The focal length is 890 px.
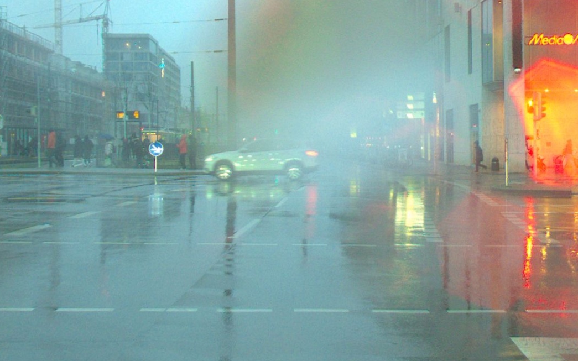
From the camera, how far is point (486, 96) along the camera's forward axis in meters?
50.4

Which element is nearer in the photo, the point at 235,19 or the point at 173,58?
the point at 173,58

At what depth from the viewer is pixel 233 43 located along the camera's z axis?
1793 inches

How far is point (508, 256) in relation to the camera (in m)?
44.9

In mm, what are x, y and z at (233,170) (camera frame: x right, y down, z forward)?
(-2108, -358, 34128)

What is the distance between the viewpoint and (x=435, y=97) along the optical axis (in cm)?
5620

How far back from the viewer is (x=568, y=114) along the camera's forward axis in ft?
166

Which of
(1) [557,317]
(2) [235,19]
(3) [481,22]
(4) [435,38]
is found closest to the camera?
(1) [557,317]

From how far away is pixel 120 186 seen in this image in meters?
39.4

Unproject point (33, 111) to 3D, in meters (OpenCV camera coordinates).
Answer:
(-12.93, -3.36, 46.05)

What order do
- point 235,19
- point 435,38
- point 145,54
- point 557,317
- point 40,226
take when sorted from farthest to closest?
1. point 435,38
2. point 235,19
3. point 145,54
4. point 40,226
5. point 557,317

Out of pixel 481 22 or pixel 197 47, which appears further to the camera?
pixel 481 22

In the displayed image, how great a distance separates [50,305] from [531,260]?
142 ft

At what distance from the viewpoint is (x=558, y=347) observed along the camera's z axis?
22.0 feet

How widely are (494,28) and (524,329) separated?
139ft

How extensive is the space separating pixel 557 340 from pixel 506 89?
39.6 metres

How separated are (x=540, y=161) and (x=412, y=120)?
1144 centimetres

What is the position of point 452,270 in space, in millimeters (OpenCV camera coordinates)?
(10273, 5374, 55991)

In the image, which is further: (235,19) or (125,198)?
(235,19)

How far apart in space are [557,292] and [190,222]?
3166cm

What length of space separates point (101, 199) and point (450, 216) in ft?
82.0

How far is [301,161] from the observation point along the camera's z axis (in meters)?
34.1

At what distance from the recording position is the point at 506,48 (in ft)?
147
